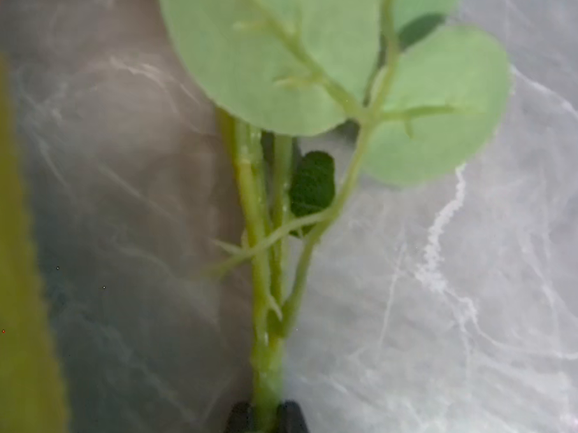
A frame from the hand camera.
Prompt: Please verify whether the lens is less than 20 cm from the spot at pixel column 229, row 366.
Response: yes

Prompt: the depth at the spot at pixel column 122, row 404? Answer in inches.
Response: 3.8 in

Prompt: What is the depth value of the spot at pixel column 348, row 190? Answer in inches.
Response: 3.8 in

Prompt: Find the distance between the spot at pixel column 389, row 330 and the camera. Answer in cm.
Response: 10.5 cm

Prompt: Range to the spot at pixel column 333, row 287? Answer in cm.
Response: 10.3 cm

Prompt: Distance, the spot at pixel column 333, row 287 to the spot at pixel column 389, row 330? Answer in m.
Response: 0.016 m

